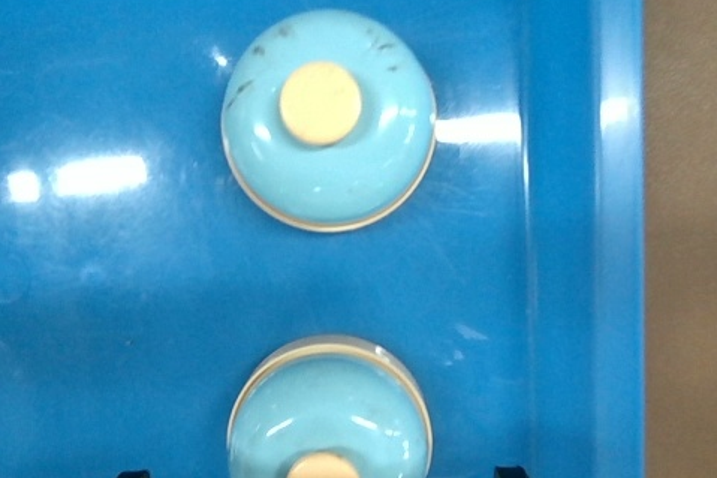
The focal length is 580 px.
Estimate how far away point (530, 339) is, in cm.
18.6
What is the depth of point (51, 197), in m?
0.186
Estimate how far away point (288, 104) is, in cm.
14.0
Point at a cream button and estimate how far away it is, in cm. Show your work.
Location: (319, 104)
Edge pixels: (321, 62), (321, 146)
Apparent span = 146 - 62 = 84 px
Physical span ≈ 2.0 cm
Distance from the camera = focal length × physical span / apparent span = 580 × 2.0 / 84 = 13.8 cm
